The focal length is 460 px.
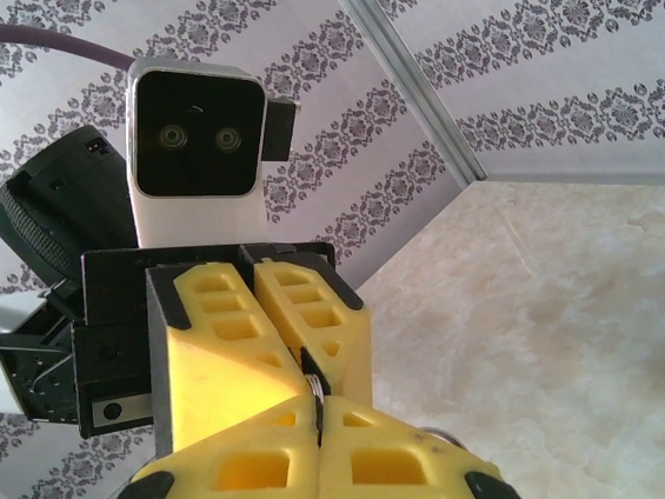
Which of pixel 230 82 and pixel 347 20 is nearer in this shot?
pixel 230 82

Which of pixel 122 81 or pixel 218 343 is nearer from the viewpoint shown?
pixel 218 343

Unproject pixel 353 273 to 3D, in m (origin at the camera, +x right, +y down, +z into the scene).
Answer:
(0.038, 0.044, 0.840)

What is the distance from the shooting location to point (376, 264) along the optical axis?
0.854 m

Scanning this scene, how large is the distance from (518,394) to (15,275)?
688mm

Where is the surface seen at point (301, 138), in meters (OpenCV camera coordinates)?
(-0.052, -0.186, 0.775)

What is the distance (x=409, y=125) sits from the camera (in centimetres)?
83.2

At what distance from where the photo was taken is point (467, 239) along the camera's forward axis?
68.7 cm

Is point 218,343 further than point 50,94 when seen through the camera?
No

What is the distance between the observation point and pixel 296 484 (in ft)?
0.199

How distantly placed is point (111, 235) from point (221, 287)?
0.101 metres

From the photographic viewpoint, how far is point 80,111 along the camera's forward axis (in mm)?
662

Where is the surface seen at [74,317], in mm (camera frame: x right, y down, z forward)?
(-132, 35, 232)

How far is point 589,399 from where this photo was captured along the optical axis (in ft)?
1.225

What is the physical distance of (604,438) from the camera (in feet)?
1.122

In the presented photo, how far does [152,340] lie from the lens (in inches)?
5.20

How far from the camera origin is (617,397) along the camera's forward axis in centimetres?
36.0

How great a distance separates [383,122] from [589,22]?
372 millimetres

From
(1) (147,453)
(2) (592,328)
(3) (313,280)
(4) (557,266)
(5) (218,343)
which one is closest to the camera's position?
(5) (218,343)

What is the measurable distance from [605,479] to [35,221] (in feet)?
1.251

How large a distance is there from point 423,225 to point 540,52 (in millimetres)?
372

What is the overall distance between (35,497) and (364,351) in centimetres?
84.7

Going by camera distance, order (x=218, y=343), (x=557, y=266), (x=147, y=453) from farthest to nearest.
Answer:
(x=147, y=453) > (x=557, y=266) > (x=218, y=343)
